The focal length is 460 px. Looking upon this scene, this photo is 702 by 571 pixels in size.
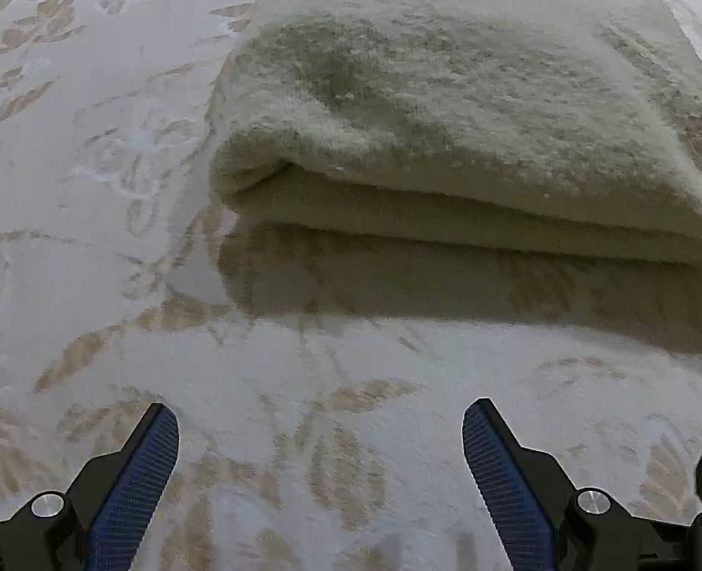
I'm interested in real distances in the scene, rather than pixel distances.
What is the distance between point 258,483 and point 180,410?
39 mm

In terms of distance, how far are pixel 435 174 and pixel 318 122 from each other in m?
0.045

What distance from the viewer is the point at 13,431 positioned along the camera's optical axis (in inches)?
5.52

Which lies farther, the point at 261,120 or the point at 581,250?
the point at 581,250

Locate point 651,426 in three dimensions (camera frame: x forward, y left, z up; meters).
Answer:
(0.147, -0.120, -0.055)

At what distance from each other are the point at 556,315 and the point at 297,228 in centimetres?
11.3

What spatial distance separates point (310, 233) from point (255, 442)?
0.087 m

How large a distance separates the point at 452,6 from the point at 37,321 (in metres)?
0.224

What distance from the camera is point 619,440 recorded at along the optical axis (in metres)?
0.145

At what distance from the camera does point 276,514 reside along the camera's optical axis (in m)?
0.136

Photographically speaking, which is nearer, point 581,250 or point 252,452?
point 252,452

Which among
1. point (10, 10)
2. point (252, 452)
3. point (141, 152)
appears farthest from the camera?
point (10, 10)

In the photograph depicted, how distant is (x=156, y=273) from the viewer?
17.7 cm

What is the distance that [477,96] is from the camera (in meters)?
0.156

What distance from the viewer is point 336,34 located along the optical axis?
6.02 inches

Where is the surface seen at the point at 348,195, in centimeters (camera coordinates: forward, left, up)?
(17.0, 0.1, 3.4)

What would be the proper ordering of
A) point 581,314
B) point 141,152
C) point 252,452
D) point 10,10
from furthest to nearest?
point 10,10 → point 141,152 → point 581,314 → point 252,452

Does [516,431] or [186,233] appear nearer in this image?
[516,431]

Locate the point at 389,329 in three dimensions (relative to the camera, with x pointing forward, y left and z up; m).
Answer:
(0.169, -0.014, -0.016)

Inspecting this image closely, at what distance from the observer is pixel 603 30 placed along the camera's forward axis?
0.182m

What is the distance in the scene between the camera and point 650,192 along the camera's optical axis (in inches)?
5.95

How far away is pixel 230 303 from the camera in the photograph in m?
0.172

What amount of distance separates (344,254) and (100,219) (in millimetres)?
115
